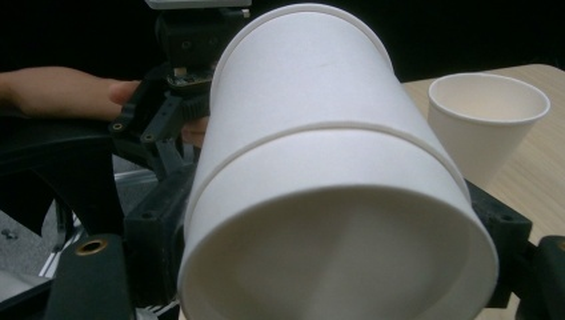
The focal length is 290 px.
Input: For this image, is the spot at pixel [333, 31] less than 5 centimetres away from the camera?
Output: No.
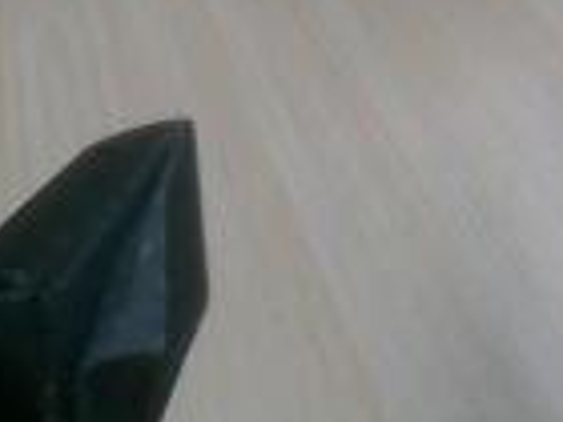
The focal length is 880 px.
Input: For this image, is the spot at pixel [400, 419] less than 11 centimetres away from the camera?
Output: No.
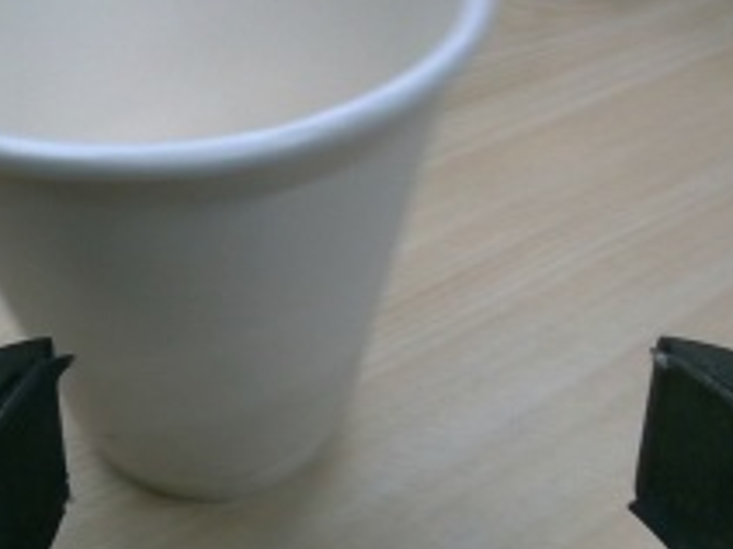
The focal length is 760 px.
Input: For this image, is the spot at pixel [620, 262] less than 40 centimetres away from the camera?
Output: Yes.
